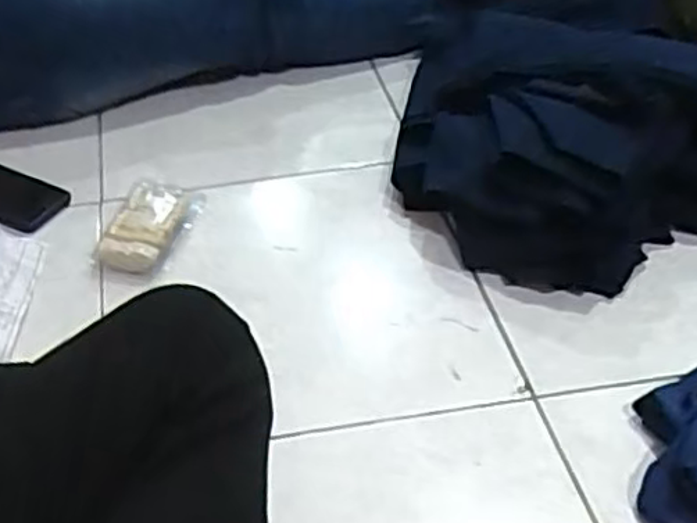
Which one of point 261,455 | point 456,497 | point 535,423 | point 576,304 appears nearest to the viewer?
point 261,455

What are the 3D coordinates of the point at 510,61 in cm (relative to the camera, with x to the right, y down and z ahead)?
(18.4, -22.8, 101.6)

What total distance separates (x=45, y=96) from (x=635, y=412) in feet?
2.640

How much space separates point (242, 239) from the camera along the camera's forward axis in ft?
3.131

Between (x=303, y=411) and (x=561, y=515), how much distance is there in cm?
24.7

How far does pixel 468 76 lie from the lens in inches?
40.38

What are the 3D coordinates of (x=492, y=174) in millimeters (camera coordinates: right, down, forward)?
(147, -89, 904)

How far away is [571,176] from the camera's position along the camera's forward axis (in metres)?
0.867

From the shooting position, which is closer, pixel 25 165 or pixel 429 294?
pixel 429 294

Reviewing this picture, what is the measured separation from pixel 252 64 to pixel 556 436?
0.683 m

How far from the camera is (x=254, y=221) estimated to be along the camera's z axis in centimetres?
98.8

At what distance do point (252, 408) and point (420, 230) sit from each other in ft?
1.497

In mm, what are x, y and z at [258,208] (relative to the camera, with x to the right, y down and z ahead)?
(-108, -62, 1003)

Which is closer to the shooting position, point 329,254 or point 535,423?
point 535,423

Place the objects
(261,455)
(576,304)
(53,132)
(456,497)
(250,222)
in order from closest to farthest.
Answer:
(261,455) < (456,497) < (576,304) < (250,222) < (53,132)

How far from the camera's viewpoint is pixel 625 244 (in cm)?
91.0

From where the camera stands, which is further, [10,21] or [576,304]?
[10,21]

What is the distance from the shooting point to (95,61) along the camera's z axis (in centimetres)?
110.1

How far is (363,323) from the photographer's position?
0.859 m

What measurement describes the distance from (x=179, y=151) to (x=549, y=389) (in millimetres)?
584

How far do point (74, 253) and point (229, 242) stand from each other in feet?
0.588

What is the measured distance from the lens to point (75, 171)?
3.405 feet

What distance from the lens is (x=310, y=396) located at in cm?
80.6
